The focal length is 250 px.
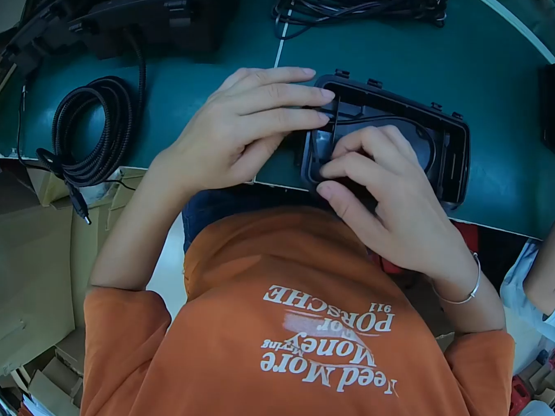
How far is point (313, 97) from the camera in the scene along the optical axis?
0.18m

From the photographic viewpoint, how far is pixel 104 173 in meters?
0.23

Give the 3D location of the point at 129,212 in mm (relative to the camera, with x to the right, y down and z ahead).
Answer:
(-156, 3, 231)

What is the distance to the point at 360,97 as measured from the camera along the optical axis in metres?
0.23

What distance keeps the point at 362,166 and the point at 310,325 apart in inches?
5.13

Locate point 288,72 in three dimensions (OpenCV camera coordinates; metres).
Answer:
(0.007, -0.111, 0.184)

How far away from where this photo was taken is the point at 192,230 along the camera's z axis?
44.1cm

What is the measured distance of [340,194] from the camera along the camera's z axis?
7.35 inches

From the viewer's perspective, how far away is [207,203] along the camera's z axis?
1.406ft

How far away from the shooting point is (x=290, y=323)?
0.606 feet

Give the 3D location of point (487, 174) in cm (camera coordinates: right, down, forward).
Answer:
(30.1, -5.3, 26.8)

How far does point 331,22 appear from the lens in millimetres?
228

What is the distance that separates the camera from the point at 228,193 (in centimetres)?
41.6

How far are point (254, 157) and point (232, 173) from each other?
2.2cm
